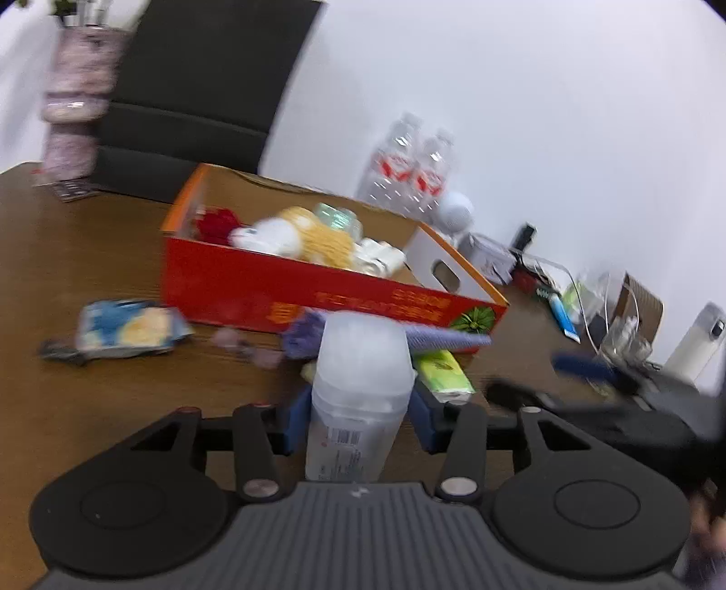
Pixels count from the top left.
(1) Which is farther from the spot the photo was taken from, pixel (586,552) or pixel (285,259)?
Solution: Pixel (285,259).
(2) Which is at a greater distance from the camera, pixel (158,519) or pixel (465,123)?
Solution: Pixel (465,123).
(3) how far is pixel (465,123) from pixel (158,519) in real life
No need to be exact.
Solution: Approximately 66 cm.
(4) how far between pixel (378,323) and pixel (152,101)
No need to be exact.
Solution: Approximately 43 cm.
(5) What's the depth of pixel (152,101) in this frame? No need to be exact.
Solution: Approximately 32 cm.
